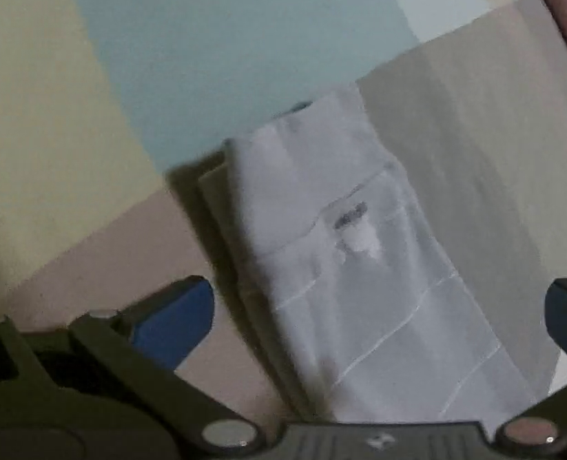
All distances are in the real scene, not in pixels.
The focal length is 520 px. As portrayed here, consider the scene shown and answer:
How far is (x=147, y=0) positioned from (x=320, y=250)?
0.11m

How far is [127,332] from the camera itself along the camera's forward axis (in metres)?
0.10

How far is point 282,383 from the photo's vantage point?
0.16 metres

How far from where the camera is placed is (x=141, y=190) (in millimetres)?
150

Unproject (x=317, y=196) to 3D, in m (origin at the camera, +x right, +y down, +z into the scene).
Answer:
(0.012, -0.012, 0.189)

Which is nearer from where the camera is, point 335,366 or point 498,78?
point 335,366

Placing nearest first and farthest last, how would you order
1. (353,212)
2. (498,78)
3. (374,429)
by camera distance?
(374,429), (353,212), (498,78)

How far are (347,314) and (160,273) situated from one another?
73 millimetres

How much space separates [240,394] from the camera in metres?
0.15

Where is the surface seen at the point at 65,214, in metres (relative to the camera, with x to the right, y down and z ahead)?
(-0.060, -0.003, 0.131)

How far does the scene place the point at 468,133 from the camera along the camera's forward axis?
32.6 cm

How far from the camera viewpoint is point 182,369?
0.464ft

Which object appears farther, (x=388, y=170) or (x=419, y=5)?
(x=419, y=5)

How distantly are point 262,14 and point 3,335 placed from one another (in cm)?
17.4

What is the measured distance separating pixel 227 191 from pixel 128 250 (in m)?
0.04

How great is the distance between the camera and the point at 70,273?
12.8 cm

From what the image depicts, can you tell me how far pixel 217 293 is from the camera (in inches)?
6.22
